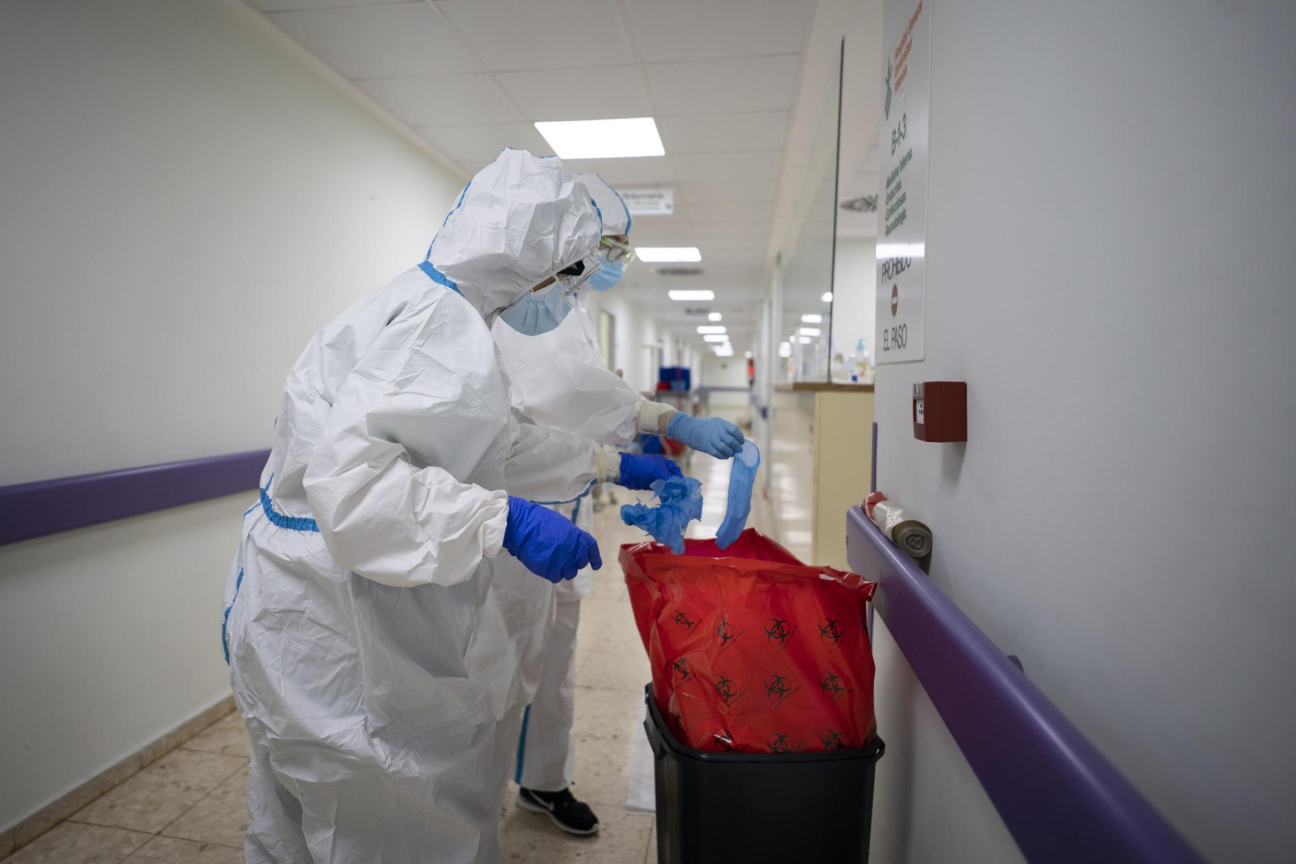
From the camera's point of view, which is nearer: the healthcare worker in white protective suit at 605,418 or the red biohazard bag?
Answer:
the red biohazard bag
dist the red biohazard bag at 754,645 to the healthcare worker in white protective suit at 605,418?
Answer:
roughly 0.94 metres
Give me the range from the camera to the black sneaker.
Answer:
roughly 2.15 metres
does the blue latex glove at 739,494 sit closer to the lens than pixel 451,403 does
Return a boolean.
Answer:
false
